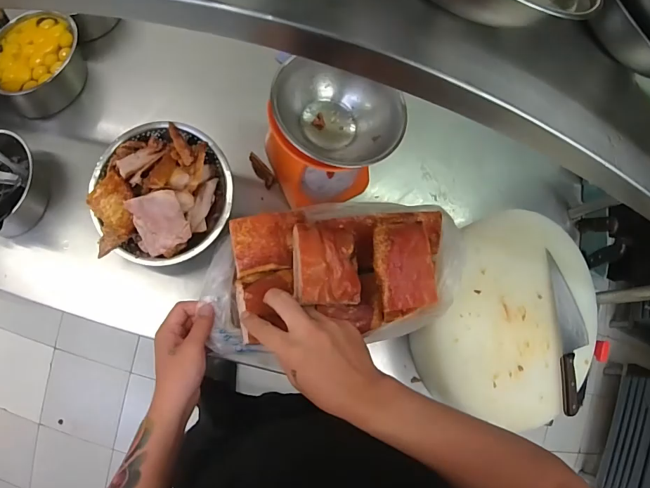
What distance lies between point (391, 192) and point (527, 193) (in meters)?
0.31

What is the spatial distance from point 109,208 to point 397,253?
1.231 ft

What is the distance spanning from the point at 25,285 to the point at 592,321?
997 millimetres

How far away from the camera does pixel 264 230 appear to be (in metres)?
0.52

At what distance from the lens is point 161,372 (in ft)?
1.58

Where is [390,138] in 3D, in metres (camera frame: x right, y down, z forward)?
(0.089, -0.140, 0.565)

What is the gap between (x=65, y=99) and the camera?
2.083 feet

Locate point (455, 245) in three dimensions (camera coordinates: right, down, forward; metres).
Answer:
(0.171, 0.001, 0.551)

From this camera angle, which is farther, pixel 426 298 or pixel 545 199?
pixel 545 199

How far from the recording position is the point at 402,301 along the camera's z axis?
519 mm

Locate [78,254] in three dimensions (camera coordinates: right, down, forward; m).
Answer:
(-0.384, 0.012, 0.604)

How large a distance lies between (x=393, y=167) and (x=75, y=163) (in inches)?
21.89

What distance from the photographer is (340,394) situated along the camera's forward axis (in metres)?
0.42

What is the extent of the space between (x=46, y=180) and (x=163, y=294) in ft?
0.94

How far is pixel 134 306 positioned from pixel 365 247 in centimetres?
36.2

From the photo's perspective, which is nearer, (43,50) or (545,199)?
(43,50)

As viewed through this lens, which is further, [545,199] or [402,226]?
[545,199]

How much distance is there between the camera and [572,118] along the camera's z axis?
268mm

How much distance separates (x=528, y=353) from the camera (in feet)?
2.10

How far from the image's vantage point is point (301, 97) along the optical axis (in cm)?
56.4

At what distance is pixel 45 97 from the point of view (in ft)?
1.93
